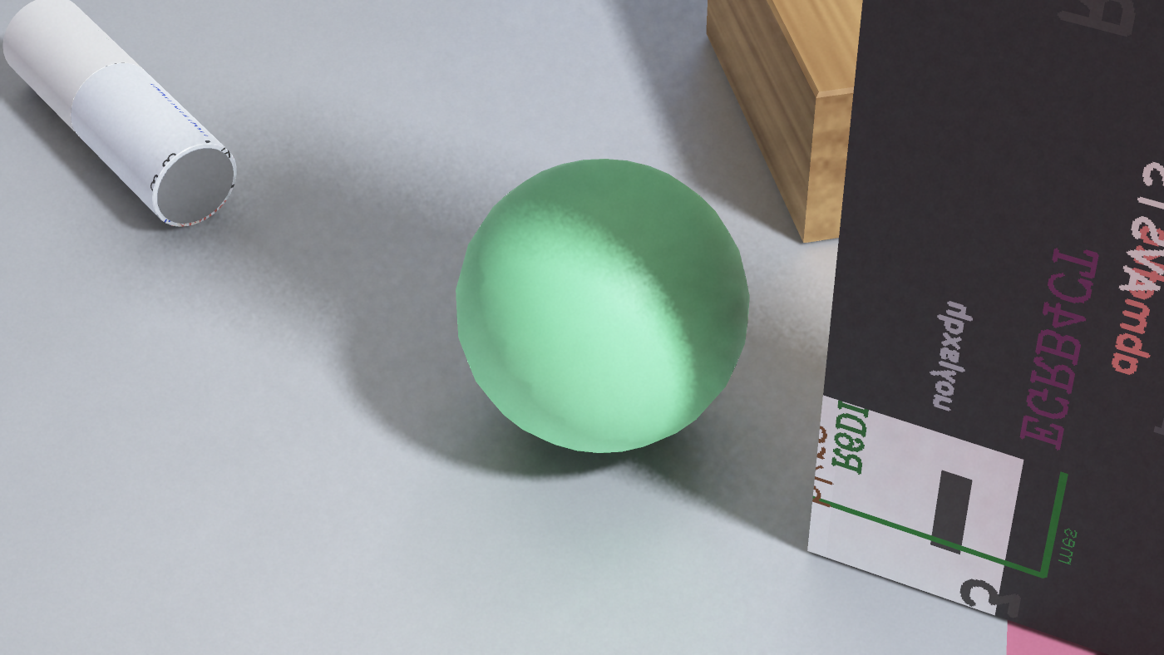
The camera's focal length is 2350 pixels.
depth from camera for the ball at [602, 305]
Answer in m.
0.426

Give the depth of the battery at [120, 111] relative to the camera. Answer in m.
0.513

Less than 0.95 metres between the lens and the spot at [471, 500]? Write 1 for yes and 0 for no.
1

How far is the spot at [54, 195] from where the picture was taken, in m?
0.523

Let me know the depth of the spot at [449, 283]. Answer in m.
0.502

